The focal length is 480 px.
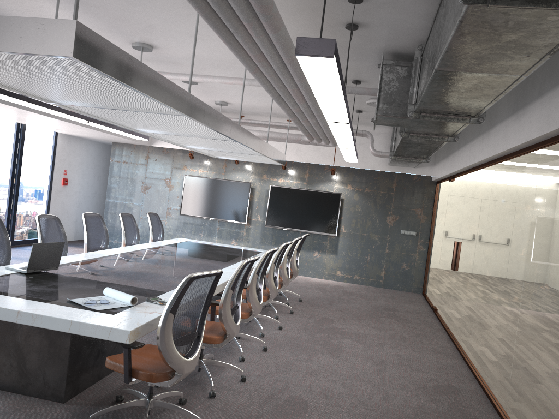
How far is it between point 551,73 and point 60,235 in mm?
5352

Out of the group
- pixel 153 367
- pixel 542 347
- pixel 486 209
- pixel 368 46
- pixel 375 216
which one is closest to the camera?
pixel 153 367

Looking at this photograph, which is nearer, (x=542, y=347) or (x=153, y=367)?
(x=153, y=367)

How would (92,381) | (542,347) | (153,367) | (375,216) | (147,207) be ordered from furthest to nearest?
(147,207) → (375,216) → (92,381) → (542,347) → (153,367)

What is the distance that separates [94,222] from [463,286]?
5.15 meters

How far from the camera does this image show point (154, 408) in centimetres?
367

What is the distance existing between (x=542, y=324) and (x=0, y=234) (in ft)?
16.5

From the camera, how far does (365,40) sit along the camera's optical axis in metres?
4.81

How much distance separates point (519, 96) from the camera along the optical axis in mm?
4579

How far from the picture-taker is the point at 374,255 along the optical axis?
34.8 ft

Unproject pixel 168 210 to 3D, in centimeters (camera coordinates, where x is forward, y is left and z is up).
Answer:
(1145, 261, -2)

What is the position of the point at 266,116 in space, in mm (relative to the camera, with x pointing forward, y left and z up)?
(10162, 281, 1954)

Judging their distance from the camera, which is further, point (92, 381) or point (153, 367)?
point (92, 381)

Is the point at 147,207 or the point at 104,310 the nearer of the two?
the point at 104,310

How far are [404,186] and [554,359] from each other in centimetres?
732

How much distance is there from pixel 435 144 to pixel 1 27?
5.42 meters

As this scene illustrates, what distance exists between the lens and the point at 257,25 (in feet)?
10.5

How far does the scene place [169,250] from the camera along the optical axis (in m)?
6.96

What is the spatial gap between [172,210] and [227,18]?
28.5ft

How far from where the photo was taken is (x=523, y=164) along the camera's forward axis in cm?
461

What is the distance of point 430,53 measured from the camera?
3747 millimetres

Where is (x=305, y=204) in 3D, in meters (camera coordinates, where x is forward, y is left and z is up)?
(10.74, -0.58, 0.10)

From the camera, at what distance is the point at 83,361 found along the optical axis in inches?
147
